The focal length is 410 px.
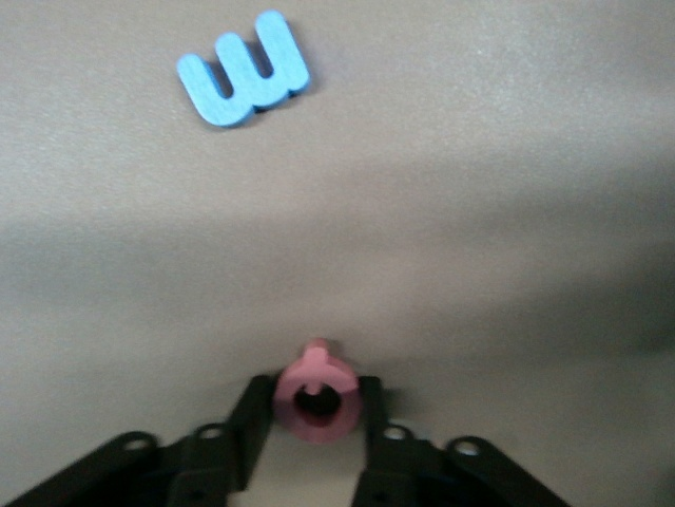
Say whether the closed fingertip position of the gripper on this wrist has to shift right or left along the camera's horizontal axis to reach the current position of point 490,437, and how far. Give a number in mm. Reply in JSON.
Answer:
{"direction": "right", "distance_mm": 70}

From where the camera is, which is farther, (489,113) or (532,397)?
(532,397)

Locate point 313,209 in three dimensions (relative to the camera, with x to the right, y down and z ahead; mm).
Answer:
(-9, -17, 141)

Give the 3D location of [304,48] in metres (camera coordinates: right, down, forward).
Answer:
(-0.012, -0.067, 0.130)

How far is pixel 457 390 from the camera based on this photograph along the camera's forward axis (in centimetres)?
15.6

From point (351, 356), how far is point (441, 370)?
0.034 m

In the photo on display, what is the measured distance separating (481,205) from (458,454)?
0.079 meters

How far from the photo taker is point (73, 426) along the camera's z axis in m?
0.158

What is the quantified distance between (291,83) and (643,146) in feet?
0.389

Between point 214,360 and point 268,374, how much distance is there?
0.021 metres

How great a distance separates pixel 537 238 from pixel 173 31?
0.139 metres

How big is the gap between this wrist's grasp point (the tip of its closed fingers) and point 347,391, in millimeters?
29

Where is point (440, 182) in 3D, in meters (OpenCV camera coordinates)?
(0.034, -0.026, 0.139)

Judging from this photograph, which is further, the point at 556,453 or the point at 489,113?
the point at 556,453

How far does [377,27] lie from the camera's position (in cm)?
12.8

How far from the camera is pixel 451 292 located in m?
0.147

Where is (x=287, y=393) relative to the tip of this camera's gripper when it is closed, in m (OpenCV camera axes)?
(-0.009, -0.014, -0.019)

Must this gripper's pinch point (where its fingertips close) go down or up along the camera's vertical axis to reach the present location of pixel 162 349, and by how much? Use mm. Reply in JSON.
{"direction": "up", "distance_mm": 28}

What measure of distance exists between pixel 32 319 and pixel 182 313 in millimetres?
56

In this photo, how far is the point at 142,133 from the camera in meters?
0.135

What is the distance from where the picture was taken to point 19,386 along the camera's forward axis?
0.507 ft

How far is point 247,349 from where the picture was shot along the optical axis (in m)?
0.152

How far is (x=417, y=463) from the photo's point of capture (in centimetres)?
10.6

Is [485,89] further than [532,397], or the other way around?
[532,397]

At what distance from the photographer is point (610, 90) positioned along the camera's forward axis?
132 mm
